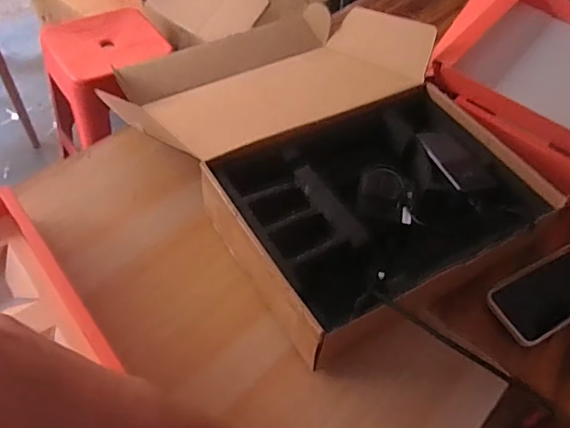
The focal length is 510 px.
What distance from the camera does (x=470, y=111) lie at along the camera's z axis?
2.500 ft

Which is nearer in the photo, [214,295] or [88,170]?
[214,295]

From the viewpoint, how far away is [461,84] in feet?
2.461

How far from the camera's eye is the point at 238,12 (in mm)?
1497

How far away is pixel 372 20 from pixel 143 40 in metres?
0.799

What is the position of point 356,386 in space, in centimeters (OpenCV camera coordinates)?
(7.5, 17.9, 53.1)

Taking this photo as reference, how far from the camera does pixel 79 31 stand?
1394 mm

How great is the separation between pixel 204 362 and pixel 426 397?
0.232 m

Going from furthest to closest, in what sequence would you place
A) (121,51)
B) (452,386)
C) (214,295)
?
1. (121,51)
2. (214,295)
3. (452,386)

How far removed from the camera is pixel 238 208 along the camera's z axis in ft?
1.910

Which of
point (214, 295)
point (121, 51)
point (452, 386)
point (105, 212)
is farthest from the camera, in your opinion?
point (121, 51)

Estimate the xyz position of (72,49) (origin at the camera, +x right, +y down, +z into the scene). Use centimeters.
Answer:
(-56.0, -43.2, 137.1)

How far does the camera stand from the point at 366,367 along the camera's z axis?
54.0cm

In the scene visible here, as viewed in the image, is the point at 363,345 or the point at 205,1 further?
the point at 205,1

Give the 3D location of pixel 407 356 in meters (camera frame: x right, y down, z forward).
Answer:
(0.131, 0.153, 0.547)

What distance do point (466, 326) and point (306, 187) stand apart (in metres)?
0.251

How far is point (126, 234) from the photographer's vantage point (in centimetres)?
64.4

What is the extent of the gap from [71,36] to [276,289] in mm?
1124

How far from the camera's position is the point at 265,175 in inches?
24.72

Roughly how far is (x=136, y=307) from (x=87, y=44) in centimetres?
104.7

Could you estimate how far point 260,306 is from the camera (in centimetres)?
58.5

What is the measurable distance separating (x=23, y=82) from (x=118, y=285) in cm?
180.9
